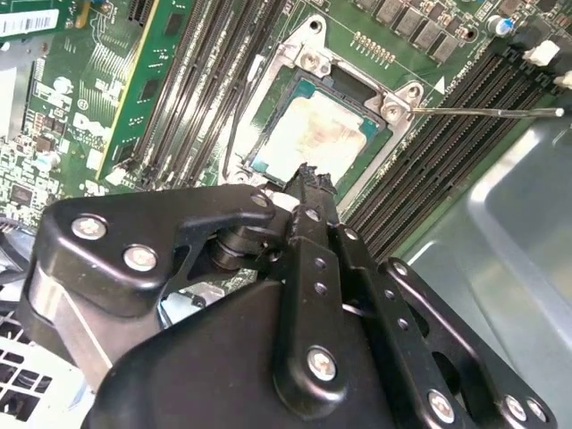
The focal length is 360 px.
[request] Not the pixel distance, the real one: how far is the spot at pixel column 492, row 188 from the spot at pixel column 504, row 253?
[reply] 4.2 cm.
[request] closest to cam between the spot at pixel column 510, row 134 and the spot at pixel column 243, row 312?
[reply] The spot at pixel column 243, row 312.
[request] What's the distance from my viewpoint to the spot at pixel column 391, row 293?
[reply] 9.6 cm.
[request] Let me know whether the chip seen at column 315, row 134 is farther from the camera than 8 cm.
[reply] Yes.
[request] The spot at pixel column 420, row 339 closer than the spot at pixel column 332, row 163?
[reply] Yes.
